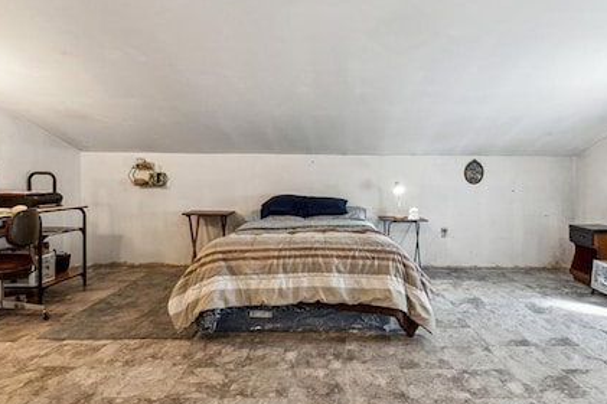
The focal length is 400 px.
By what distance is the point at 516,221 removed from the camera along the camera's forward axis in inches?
191

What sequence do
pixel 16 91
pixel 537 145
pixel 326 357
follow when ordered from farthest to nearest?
pixel 537 145, pixel 16 91, pixel 326 357

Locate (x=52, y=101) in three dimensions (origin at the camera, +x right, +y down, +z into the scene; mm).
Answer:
(-2361, -968, 3951)

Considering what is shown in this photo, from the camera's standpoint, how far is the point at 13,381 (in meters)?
2.39

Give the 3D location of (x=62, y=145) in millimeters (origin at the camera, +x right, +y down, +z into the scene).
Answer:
(-2835, -697, 4969)

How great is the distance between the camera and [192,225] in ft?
16.8

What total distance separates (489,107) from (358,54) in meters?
1.58

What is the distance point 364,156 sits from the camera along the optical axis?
4990 mm

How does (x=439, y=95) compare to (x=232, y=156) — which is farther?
(x=232, y=156)

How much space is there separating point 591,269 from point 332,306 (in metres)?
3.09

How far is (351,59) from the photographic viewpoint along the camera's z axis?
9.72ft

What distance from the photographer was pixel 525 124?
155 inches

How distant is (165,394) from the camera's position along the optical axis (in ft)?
7.19

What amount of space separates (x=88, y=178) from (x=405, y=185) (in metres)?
4.03

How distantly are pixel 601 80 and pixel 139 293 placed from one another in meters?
4.58

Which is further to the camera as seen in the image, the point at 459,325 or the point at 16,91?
the point at 16,91

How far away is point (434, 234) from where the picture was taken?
497cm

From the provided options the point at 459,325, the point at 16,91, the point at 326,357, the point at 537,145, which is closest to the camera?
the point at 326,357

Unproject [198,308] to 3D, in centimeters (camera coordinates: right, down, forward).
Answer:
(-70, 71, 282)

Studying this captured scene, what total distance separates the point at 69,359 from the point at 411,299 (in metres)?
2.20

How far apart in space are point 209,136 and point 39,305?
2.20m

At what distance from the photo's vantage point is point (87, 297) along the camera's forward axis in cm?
393

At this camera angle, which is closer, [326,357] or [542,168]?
[326,357]
